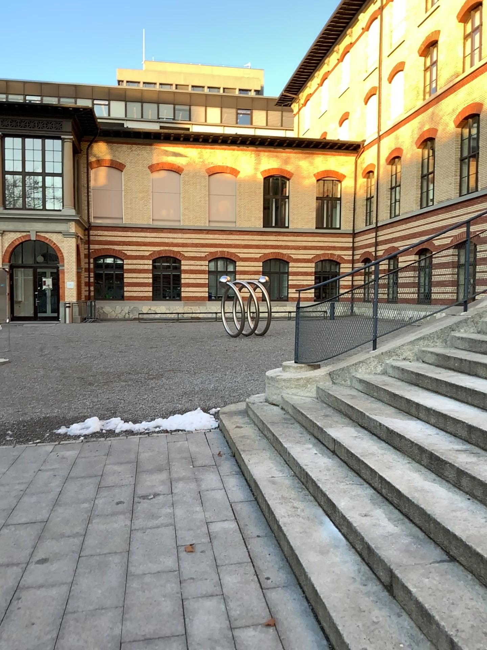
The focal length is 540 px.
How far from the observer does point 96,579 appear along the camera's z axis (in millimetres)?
3053

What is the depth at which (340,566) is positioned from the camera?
9.27 ft

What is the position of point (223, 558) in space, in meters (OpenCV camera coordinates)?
(-0.12, 1.44, 3.22)

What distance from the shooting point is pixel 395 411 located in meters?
4.49

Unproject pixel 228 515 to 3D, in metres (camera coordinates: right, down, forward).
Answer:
(-0.10, 1.39, 3.80)

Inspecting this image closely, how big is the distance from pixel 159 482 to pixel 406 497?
2.06 m

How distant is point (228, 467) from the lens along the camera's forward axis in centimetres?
469

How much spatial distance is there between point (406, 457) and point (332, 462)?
574 mm

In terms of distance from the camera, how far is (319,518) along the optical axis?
3.44 m

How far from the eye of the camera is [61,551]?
11.0ft

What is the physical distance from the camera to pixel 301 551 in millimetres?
3043

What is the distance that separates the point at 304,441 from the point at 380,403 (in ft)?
2.58

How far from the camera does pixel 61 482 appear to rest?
4.33 meters

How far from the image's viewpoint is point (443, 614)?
2.19 meters

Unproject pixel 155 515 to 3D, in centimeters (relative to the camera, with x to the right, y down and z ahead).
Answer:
(-63, 142, 388)

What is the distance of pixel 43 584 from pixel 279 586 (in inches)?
51.7
